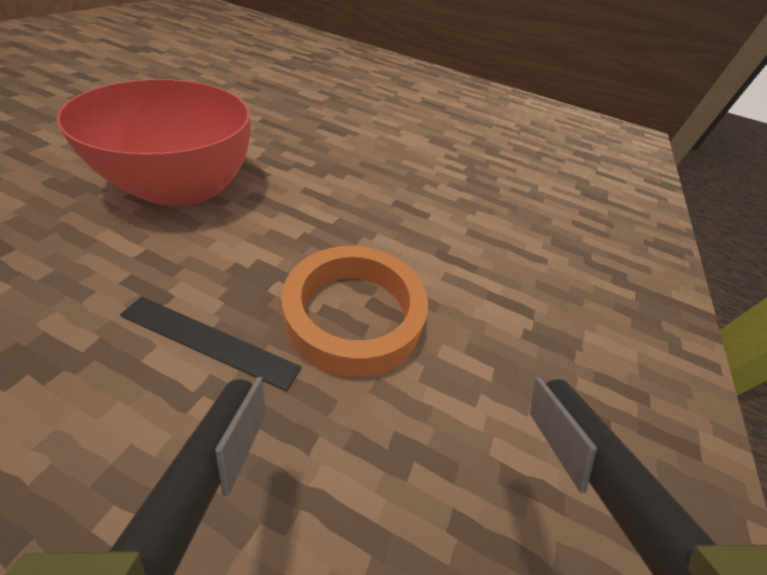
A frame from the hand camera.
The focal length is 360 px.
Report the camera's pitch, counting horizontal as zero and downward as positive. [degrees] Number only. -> 47
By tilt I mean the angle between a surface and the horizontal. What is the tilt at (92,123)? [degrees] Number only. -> 75
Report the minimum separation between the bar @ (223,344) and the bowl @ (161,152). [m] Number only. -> 0.089
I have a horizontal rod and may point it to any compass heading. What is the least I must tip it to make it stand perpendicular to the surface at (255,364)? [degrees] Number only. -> 90
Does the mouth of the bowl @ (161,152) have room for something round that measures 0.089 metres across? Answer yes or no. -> Yes.
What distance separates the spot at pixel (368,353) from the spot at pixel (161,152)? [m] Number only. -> 0.208
